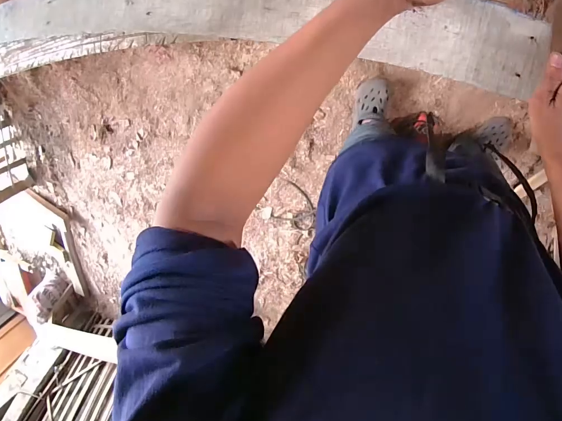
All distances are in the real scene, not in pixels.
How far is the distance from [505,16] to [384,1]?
196 millimetres

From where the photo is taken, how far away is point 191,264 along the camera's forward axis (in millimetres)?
218

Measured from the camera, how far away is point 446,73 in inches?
14.10

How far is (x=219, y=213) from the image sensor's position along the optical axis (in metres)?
0.271

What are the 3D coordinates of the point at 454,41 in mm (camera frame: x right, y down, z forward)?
(194, -203, 333)

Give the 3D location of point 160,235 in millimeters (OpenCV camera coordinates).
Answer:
(-88, 18, 238)

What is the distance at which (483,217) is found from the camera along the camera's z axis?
0.931 feet

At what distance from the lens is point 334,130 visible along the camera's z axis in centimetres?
134.5

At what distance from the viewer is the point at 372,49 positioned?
0.379 meters

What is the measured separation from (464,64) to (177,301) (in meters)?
0.387

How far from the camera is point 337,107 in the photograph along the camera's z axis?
128.8cm

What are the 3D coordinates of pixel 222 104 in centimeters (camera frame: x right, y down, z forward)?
(-4.9, -8.0, 26.0)

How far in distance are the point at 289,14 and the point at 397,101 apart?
0.939 meters

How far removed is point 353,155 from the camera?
1.649ft

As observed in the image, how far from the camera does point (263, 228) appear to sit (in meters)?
1.658
